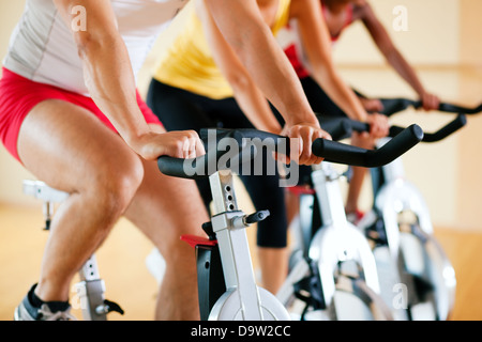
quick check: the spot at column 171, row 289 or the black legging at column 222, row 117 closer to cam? spot at column 171, row 289
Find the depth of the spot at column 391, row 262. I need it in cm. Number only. 257.3
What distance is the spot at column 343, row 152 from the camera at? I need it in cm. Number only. 155.6
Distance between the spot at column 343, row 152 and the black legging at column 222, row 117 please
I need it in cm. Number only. 107.8
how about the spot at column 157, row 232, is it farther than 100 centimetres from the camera yes
